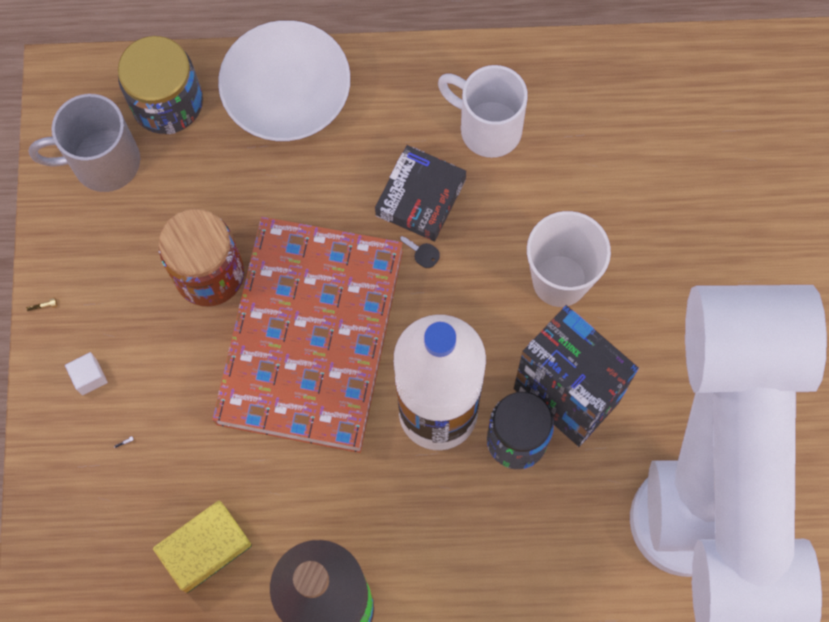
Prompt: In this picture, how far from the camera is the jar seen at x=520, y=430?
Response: 1.49 m

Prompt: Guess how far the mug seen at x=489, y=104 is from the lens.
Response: 1.71 m

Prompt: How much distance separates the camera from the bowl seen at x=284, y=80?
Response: 1.72 m

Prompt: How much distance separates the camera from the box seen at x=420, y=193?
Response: 1.65 m

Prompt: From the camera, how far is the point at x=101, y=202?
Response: 1.68 m

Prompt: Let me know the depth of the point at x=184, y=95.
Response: 1.63 m

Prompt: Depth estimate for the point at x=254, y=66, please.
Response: 1.72 m

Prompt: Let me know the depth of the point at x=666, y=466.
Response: 1.44 m

